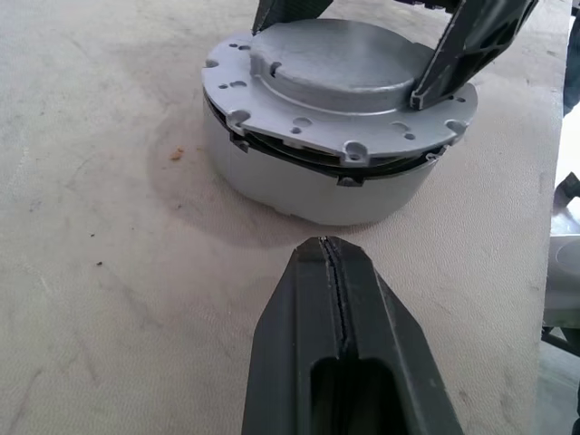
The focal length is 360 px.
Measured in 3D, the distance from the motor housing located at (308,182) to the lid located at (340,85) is 3.1 cm.
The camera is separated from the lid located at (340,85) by 10.9 cm.
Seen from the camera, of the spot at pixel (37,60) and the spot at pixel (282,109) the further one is the spot at pixel (37,60).
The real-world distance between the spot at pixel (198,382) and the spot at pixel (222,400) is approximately 0.8 cm.
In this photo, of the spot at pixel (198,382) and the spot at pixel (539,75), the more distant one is the spot at pixel (539,75).
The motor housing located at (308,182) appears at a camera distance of 11.2 cm.
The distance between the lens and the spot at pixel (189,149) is 15.4 cm.
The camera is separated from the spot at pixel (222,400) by 9.7 cm.
